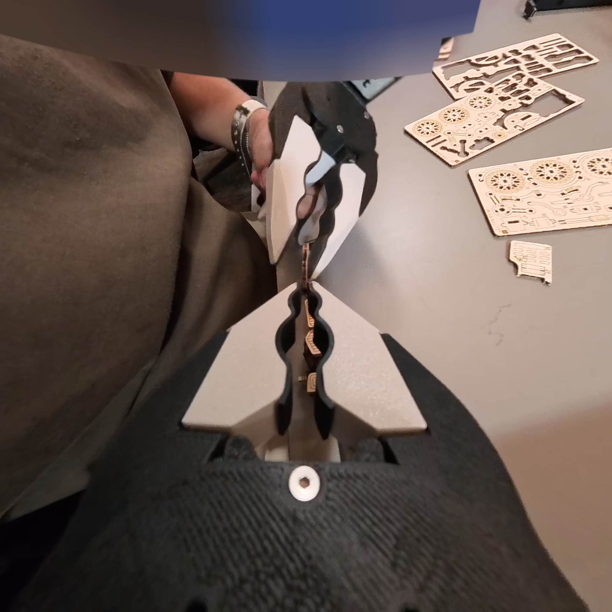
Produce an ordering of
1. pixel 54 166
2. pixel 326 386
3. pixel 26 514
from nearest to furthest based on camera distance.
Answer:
pixel 326 386 < pixel 54 166 < pixel 26 514

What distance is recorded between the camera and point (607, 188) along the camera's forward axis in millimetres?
227

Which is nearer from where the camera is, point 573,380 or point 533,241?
point 573,380

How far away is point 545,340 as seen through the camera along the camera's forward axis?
0.182 meters

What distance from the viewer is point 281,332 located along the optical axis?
9.6 centimetres

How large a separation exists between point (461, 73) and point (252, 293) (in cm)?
41.8

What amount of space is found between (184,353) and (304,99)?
0.675 ft

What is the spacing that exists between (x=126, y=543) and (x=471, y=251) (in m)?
0.268

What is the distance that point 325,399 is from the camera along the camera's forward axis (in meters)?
0.071

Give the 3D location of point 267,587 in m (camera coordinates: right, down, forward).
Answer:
(-0.006, 0.042, 0.038)

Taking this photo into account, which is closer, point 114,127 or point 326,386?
point 326,386

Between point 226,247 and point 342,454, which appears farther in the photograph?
point 226,247

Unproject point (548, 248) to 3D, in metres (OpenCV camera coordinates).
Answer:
(0.199, -0.047, 0.211)

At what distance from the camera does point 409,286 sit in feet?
0.726

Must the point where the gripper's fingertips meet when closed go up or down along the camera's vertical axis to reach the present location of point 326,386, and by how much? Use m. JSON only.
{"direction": "down", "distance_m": 0.038}

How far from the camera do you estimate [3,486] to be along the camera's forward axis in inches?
4.39

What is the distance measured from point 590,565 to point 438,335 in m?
0.135

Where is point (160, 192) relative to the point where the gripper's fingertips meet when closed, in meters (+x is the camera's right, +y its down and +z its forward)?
(-0.104, -0.067, 0.032)

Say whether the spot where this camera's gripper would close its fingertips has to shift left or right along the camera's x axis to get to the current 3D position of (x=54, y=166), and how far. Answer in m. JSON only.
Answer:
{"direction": "left", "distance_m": 0.131}

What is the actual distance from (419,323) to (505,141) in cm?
24.1

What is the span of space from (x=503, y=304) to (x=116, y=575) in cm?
24.6

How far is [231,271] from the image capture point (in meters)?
0.246

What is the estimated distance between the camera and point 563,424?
159 mm

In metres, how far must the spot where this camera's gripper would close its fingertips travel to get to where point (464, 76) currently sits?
0.407

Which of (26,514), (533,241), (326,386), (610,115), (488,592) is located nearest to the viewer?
(488,592)

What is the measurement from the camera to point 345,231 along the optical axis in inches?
7.17

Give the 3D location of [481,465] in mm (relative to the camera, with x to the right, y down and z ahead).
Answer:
(39, 35, 57)
